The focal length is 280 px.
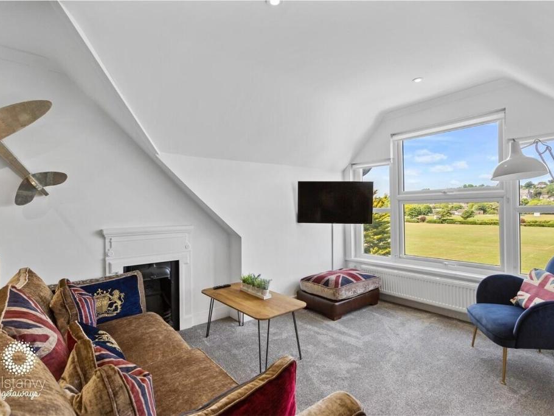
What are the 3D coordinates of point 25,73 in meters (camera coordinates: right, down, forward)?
(-2.13, -1.14, 2.47)

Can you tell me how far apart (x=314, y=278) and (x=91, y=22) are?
3336 millimetres

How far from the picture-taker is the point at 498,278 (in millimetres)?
2553

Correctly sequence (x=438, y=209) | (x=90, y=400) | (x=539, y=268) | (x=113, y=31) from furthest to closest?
1. (x=438, y=209)
2. (x=539, y=268)
3. (x=113, y=31)
4. (x=90, y=400)

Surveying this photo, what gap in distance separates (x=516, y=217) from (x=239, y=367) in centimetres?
327

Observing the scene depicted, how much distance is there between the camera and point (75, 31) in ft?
6.00

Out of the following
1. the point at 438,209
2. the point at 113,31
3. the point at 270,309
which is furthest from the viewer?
the point at 438,209

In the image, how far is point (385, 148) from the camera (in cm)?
405

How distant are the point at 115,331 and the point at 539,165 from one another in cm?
340

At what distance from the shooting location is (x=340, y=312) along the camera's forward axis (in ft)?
11.1

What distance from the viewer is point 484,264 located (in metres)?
3.24

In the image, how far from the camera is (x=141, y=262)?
9.87 ft

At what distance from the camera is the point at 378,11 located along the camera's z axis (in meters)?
1.83

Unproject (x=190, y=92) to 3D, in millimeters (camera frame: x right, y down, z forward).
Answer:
(-764, -1021, 2508)

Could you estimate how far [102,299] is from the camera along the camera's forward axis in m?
2.30

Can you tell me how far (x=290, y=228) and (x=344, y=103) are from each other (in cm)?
180

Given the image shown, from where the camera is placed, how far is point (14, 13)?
6.27 feet

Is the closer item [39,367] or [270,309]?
[39,367]

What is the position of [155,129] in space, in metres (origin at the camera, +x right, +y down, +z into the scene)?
(-1.15, -0.74, 2.70)

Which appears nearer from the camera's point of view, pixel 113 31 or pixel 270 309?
pixel 113 31

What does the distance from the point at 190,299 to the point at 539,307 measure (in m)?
3.23

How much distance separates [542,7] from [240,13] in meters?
1.64

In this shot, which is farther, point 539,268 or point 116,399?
point 539,268
